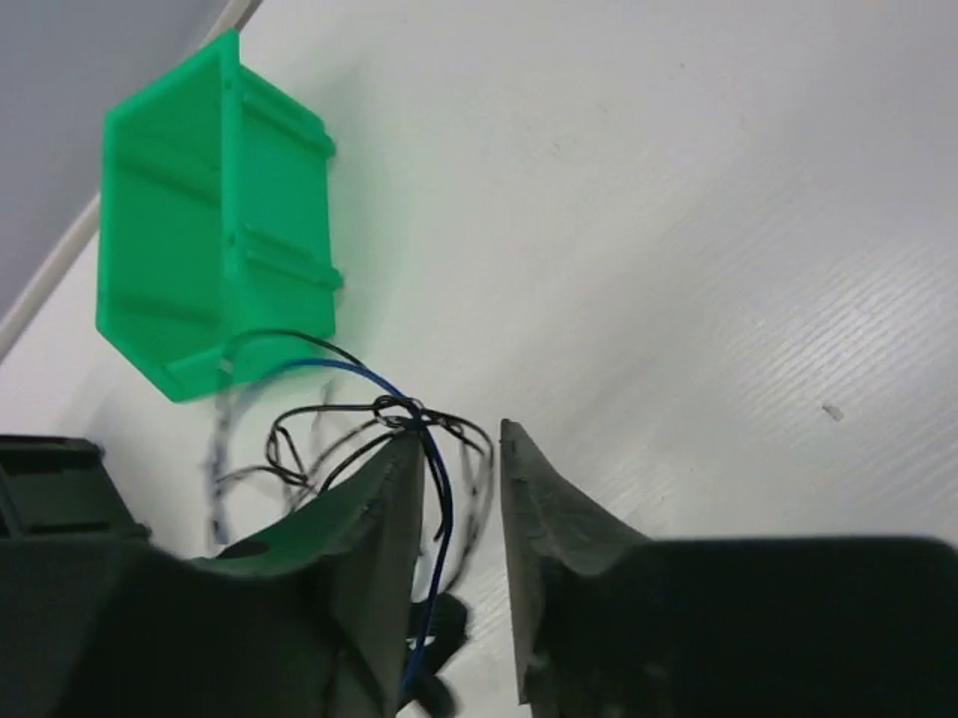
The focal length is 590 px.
> tool tip to the adjoining black plastic bin at 57,492, distance please
A rough figure will do. Tell me briefly.
About 37 cm from the adjoining black plastic bin at 57,492.
> Which side of the fingers is the green bin at 211,272 on, and how far over? A rough figure will do. Tell me briefly.
Roughly 18 cm left for the green bin at 211,272.
> Depth to the green bin at 211,272, please. A rough figure will do. Tell me briefly.
Close to 40 cm.
